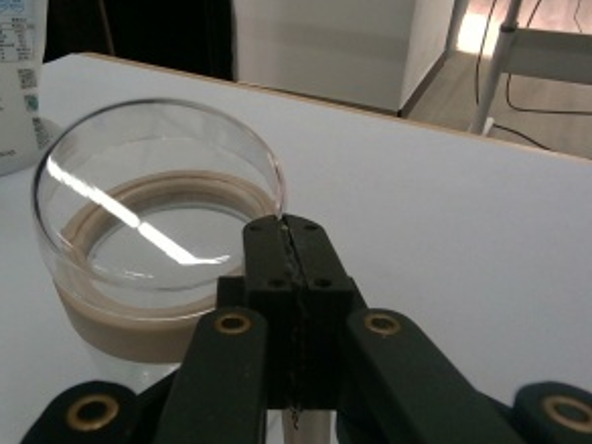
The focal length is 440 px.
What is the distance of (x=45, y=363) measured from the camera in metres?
0.209

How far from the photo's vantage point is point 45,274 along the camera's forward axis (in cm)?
25.6

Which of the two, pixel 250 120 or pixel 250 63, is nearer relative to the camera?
pixel 250 120

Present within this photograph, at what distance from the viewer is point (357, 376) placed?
2.65 inches

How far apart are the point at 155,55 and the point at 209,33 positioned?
23.0cm

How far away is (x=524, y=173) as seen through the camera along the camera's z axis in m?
0.356

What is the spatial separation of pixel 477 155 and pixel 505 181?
3.9cm

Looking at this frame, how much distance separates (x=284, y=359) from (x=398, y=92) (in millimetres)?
1804

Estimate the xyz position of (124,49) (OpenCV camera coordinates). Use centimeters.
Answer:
(-63.0, -63.4, 155.6)

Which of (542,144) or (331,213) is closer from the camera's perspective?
(331,213)

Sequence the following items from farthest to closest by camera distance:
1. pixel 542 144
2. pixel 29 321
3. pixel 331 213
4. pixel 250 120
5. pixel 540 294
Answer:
pixel 542 144
pixel 250 120
pixel 331 213
pixel 540 294
pixel 29 321

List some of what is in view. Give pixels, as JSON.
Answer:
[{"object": "glass mug", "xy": [159, 258]}]

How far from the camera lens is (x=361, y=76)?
178.1 cm

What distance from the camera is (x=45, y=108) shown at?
0.440 metres

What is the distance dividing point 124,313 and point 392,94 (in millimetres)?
1799

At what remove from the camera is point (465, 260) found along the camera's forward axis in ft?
0.914

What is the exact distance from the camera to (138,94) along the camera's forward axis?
46.9 cm

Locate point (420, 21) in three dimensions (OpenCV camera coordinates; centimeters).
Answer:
(45.8, -75.1, 171.7)
